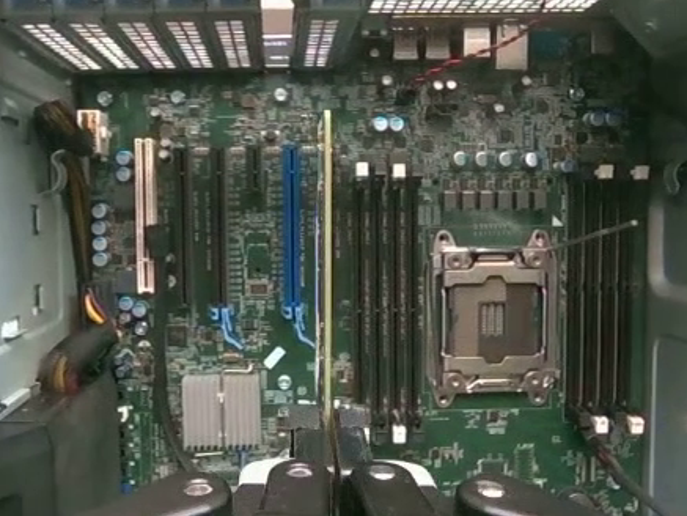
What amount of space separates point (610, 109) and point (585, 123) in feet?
0.054

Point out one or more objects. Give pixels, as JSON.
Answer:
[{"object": "thin green ram stick", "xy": [329, 266]}, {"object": "green motherboard", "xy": [484, 466]}]

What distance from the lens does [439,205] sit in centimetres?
36.4

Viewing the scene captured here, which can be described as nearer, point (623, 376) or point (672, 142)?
point (672, 142)

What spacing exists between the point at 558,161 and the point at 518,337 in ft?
0.344

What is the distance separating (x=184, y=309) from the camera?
0.353 metres

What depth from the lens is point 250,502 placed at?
0.105 meters

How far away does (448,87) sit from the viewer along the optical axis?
0.347m

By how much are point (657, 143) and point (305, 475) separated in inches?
13.06

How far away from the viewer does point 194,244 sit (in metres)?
0.350

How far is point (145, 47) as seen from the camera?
0.291m

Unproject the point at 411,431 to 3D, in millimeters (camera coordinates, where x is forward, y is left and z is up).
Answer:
(364, -38, -100)

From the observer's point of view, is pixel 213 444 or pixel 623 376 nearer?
pixel 213 444

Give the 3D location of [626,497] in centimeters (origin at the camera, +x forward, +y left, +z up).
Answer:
(38.8, -16.8, -14.3)

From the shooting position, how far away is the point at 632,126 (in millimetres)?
372

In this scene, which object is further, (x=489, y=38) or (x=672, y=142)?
(x=672, y=142)

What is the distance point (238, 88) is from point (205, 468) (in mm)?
221

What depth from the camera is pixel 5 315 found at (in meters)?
0.253
